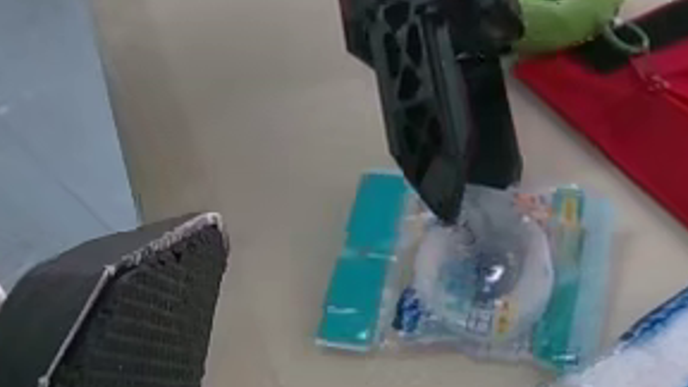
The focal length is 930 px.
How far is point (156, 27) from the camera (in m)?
0.453
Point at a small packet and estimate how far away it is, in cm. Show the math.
Pixel: (507, 283)
Opposite edges: (337, 258), (606, 281)
Size in pixels = √((606 - 337)² + (281 - 258)²) = 270 px
True size ≈ 10.0 cm
Depth = focal length × true size / size in pixels = 930 × 10.0 / 270 = 34.4 cm
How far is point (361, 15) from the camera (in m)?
0.331
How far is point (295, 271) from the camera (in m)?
0.348
